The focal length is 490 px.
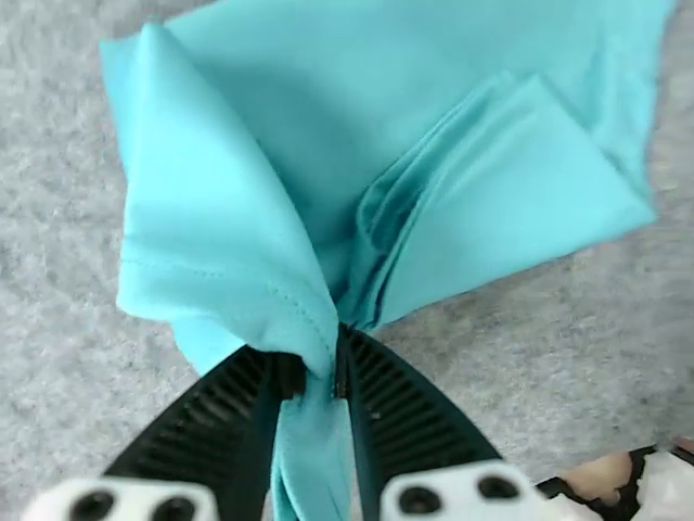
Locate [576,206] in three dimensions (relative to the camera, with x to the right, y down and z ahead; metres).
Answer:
(0.099, -0.020, 0.203)

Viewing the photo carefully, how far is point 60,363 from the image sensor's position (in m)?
0.237

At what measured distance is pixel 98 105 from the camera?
0.208 metres

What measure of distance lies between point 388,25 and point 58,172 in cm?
15.2

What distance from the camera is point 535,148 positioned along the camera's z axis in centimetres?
20.0

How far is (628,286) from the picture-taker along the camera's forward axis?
0.755 feet

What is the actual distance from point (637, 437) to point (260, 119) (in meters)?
0.238

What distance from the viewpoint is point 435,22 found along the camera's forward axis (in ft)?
0.628

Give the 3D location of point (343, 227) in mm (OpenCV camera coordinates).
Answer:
(4, -11, 202)

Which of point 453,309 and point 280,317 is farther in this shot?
point 453,309

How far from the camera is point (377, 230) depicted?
0.655 ft

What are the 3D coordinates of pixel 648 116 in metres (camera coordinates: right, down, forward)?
(0.127, -0.056, 0.199)

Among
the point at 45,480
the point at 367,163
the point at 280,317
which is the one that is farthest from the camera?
the point at 45,480

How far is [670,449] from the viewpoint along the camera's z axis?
0.245 meters

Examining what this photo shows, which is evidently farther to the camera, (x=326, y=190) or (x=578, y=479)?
(x=578, y=479)

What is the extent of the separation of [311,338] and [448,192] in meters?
0.097

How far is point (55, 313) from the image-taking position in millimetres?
231

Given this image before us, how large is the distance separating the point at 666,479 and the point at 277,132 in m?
0.240

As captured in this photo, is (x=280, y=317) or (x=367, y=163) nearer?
(x=280, y=317)

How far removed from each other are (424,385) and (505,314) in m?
0.144

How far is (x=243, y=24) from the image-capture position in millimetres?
186

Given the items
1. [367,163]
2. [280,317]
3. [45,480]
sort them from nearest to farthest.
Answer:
[280,317] → [367,163] → [45,480]

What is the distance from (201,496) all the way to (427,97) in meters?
0.170
